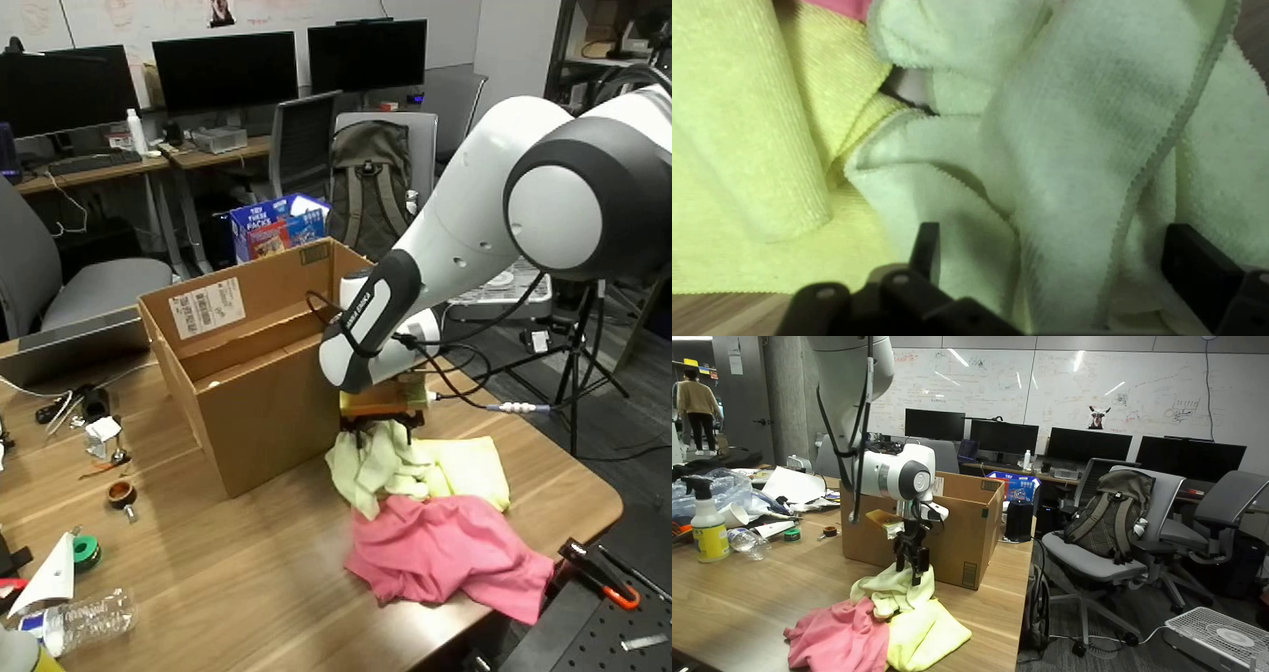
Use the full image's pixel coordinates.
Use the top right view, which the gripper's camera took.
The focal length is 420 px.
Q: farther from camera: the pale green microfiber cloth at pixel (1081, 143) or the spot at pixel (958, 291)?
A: spot at pixel (958, 291)
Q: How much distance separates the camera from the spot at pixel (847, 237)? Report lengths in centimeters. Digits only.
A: 21.3
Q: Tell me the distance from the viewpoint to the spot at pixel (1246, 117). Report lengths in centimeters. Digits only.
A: 13.7
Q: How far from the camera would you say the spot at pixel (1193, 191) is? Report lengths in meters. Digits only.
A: 0.141
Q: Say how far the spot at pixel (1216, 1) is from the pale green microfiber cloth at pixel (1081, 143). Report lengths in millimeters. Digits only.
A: 54
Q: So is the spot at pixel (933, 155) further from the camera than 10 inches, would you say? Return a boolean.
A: False
